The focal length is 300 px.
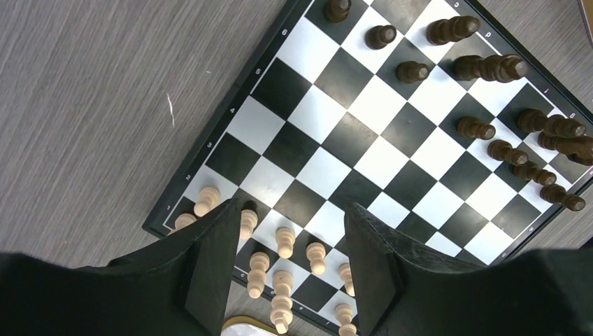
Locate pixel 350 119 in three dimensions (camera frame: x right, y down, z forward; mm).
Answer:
(40, -36, 224)

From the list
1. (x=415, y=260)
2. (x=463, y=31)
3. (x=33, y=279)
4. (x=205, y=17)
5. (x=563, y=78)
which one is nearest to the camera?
(x=33, y=279)

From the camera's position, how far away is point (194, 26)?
8.50 inches

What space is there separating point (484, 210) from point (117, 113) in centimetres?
30.7

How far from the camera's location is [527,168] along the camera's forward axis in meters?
0.233

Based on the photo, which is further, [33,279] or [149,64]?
[149,64]

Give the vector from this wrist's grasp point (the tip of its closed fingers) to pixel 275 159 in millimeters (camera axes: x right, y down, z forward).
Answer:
(-13, -25, 83)

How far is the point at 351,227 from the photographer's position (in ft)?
0.413

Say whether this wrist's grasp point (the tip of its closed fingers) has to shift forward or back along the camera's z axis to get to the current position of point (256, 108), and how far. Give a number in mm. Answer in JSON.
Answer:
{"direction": "forward", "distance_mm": 71}

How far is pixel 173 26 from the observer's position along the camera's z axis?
0.707 feet

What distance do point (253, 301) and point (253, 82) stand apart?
0.206m

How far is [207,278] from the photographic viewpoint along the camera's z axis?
0.093 metres

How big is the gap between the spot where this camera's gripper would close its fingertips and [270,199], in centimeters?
9.5

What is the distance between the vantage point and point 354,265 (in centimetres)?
12.0

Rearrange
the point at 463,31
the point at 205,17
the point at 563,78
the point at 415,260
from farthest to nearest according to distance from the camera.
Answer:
the point at 563,78, the point at 205,17, the point at 463,31, the point at 415,260

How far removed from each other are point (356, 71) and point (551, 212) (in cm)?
20.9

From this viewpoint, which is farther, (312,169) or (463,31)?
(312,169)

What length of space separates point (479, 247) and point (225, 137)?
0.773 feet

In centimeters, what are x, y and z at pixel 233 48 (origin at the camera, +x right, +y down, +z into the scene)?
(-4.6, -8.8, 22.2)

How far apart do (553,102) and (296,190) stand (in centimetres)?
20.5

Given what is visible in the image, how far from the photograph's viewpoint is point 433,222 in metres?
0.254

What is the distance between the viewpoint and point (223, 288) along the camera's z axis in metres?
0.114

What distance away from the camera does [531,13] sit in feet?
0.724

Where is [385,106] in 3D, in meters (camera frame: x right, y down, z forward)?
(0.066, -0.046, 0.222)

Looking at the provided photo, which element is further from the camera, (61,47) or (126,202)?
(126,202)

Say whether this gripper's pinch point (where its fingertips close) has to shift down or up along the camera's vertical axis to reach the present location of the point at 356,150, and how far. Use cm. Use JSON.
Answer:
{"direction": "up", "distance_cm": 3.2}

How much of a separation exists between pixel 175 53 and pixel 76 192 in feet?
0.477
